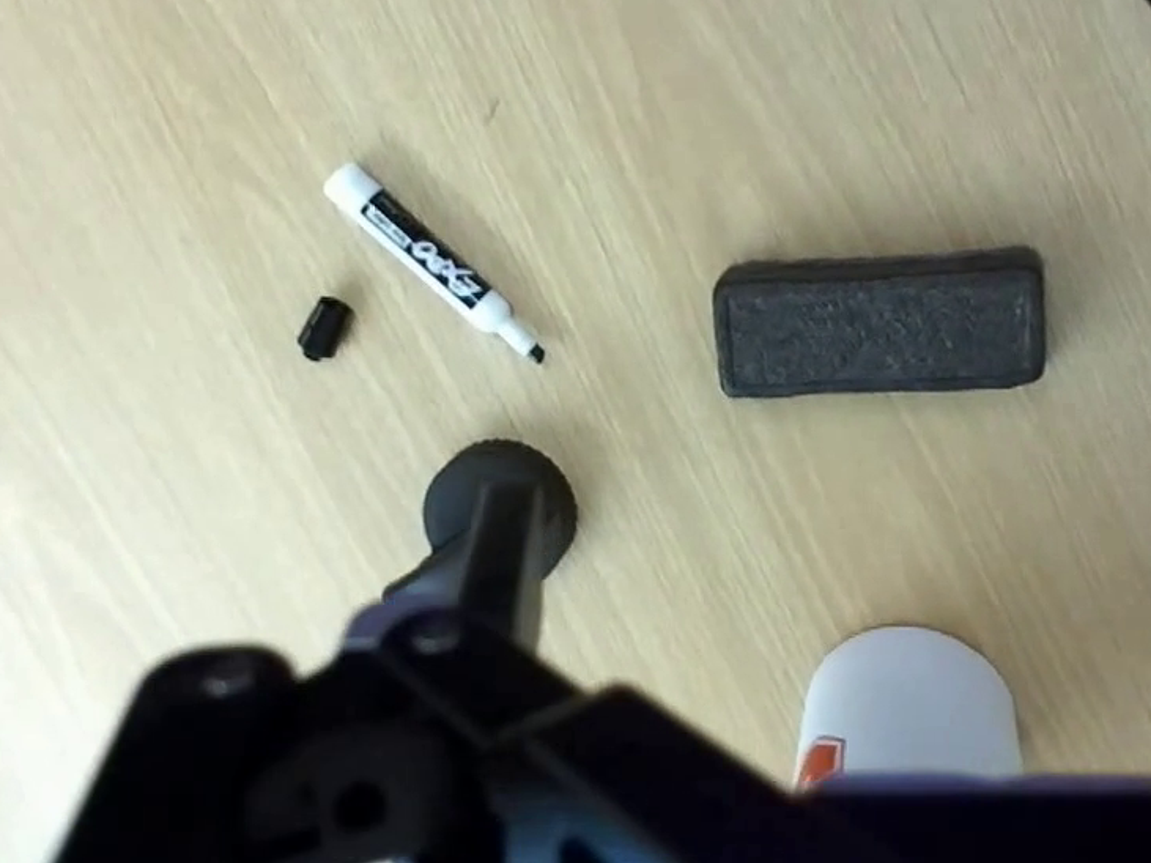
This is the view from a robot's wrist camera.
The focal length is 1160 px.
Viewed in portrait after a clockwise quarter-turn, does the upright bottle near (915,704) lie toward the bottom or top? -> Bottom.
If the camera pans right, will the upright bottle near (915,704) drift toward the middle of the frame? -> Yes.
